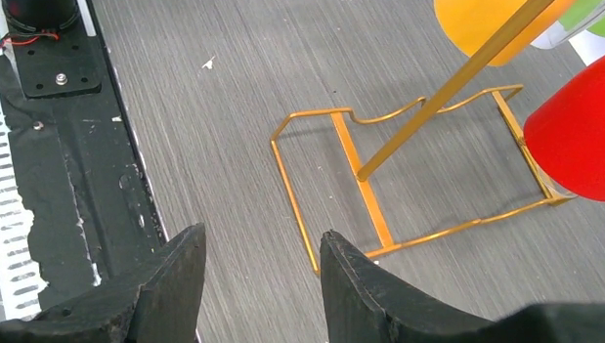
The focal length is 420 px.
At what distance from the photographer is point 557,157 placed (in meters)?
0.292

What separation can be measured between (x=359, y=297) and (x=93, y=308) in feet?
0.167

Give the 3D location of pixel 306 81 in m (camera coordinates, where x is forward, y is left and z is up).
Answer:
(0.505, -0.003, 0.105)

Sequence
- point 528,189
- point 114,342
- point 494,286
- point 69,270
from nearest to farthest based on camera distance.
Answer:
point 114,342 → point 69,270 → point 494,286 → point 528,189

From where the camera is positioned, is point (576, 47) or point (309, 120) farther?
point (576, 47)

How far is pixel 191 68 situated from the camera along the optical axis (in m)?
0.456

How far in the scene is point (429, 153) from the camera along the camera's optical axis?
0.521 metres

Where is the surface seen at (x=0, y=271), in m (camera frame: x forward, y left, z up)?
(0.309, 0.238, -0.078)

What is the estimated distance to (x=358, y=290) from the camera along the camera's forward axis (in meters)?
0.089

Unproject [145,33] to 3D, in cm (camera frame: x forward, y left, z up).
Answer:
(45.6, 17.3, 15.1)

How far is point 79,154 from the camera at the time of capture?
372mm

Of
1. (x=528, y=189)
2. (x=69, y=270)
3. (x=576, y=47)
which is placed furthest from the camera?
(x=576, y=47)

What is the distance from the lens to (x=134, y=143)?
0.400 metres

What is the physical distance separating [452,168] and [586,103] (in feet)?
0.828

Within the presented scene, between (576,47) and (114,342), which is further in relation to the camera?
(576,47)

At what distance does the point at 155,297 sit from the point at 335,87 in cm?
45.7

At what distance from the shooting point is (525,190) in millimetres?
550

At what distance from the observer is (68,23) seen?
1.342 ft

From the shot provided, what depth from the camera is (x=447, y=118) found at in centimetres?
55.8

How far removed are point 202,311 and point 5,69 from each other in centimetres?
29.3

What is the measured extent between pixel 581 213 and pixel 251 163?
43.4 cm

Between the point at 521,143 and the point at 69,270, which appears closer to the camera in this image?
the point at 69,270

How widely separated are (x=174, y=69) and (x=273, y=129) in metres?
0.124
